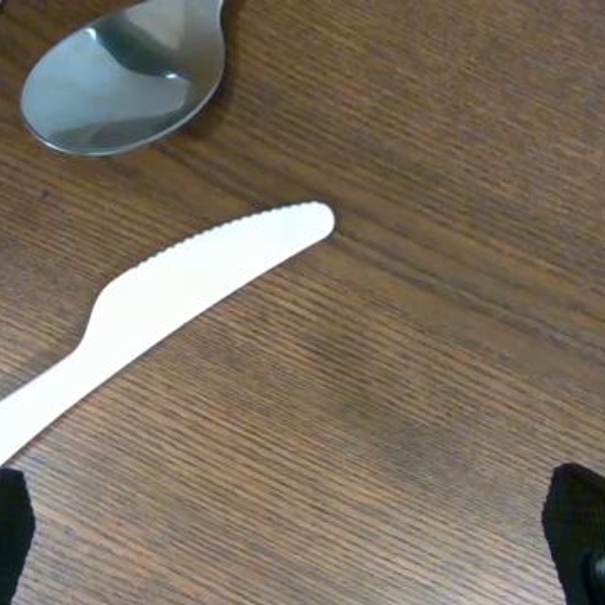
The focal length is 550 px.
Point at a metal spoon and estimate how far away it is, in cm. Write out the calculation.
Pixel: (125, 81)
Edges: (23, 117), (224, 44)
Size in the image = √((224 - 23)² + (117 - 44)²) = 214 px
True size ≈ 6.0 cm
Depth = focal length · true size / size in the image = 550 · 6.0 / 214 = 15.4 cm
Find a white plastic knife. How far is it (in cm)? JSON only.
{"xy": [180, 283], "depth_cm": 16.0}
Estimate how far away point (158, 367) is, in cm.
16.1
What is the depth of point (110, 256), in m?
0.164
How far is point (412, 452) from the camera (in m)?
0.159
